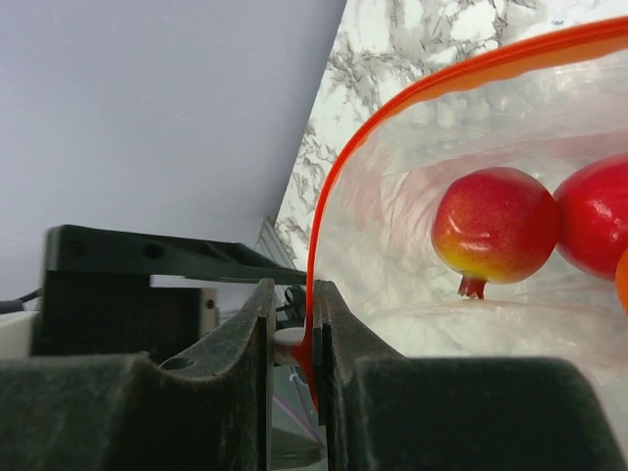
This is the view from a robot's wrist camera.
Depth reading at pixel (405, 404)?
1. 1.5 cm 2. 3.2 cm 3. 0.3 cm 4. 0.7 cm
2
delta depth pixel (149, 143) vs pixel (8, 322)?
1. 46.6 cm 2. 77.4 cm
1
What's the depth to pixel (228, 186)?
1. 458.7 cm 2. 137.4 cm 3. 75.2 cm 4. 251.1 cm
3
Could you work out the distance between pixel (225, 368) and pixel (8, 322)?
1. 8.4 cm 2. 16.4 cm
2
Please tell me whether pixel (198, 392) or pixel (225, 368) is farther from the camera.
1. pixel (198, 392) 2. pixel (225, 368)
2
